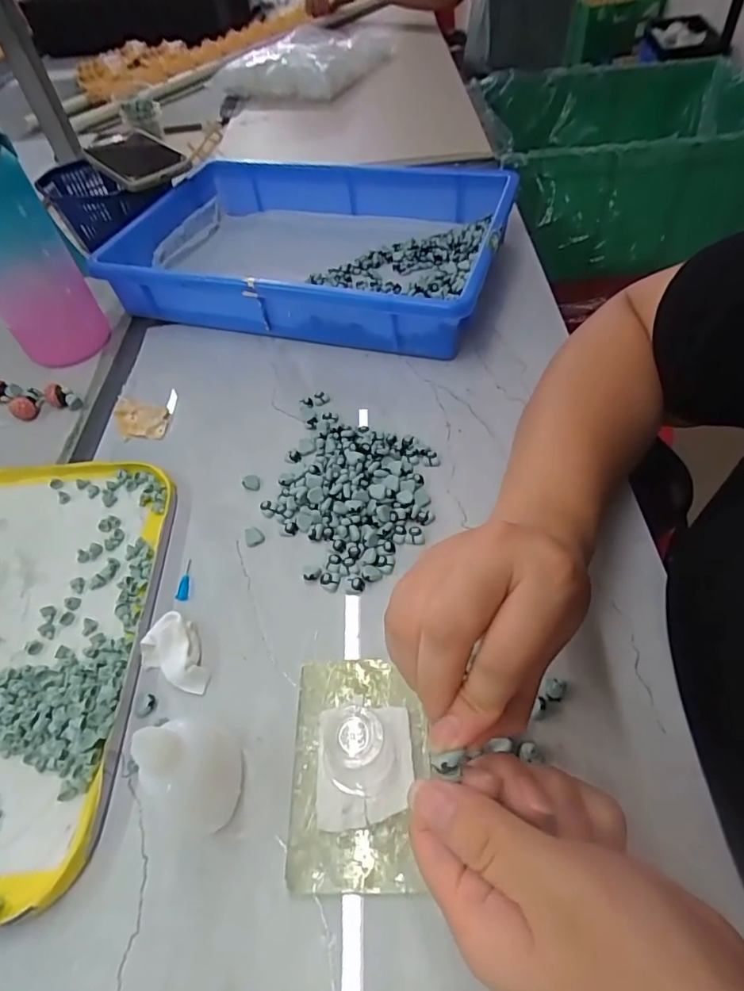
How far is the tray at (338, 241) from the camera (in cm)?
52.7
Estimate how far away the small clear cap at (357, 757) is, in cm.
25.4
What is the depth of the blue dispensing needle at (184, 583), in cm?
34.6
